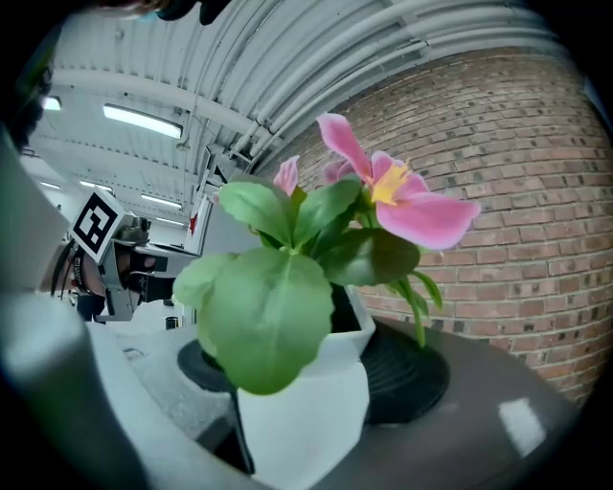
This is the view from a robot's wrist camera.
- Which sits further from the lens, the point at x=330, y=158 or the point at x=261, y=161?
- the point at x=261, y=161
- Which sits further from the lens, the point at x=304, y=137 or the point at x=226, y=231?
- the point at x=304, y=137
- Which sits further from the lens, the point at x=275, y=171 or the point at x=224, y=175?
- the point at x=224, y=175
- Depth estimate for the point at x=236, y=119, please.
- 1.29 m
